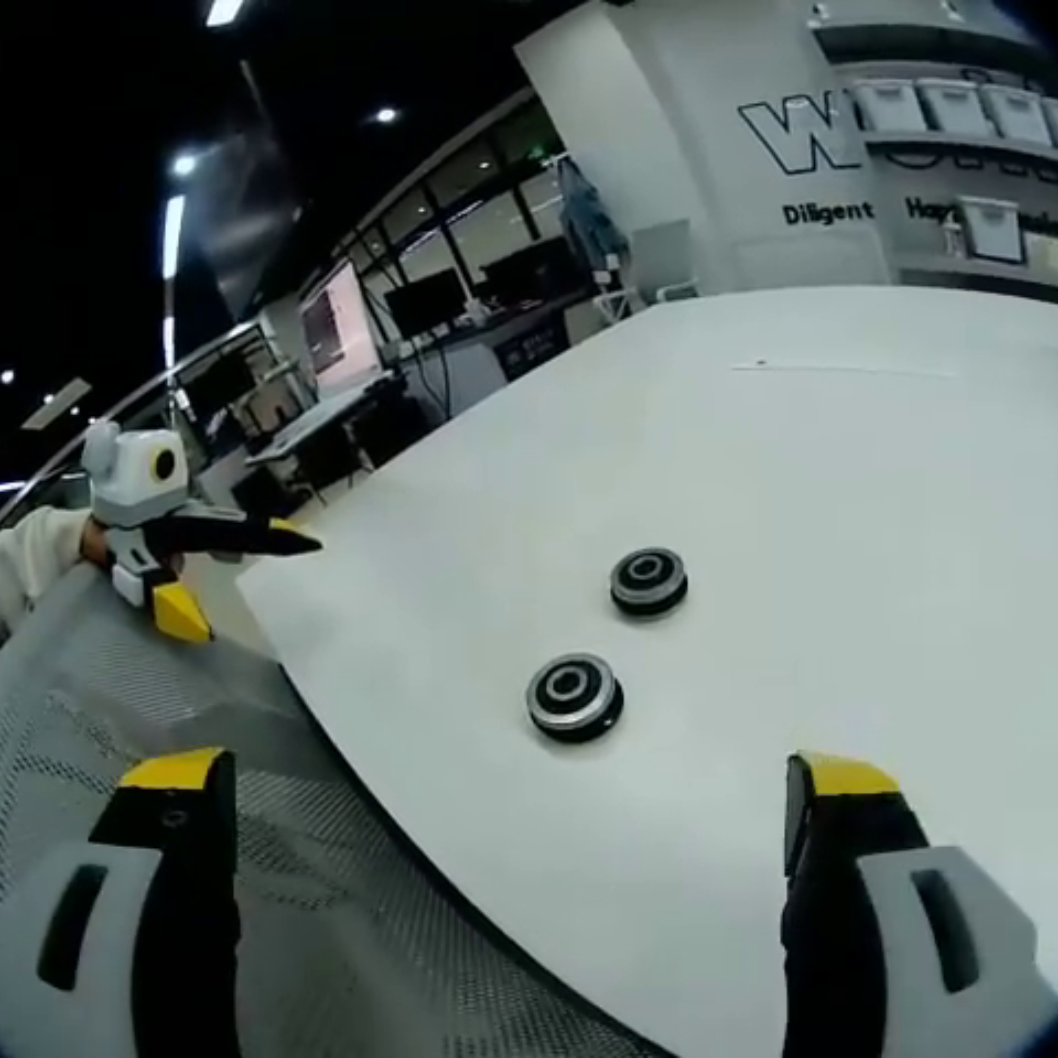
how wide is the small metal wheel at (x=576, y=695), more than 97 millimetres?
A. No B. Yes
A
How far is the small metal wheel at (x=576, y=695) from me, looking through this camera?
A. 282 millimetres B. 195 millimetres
B
